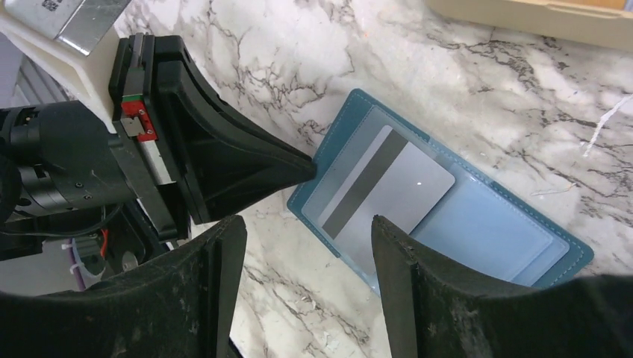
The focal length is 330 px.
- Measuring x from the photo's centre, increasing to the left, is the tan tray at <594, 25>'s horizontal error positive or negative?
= negative
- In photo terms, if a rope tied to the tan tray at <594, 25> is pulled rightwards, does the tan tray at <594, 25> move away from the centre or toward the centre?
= away from the centre
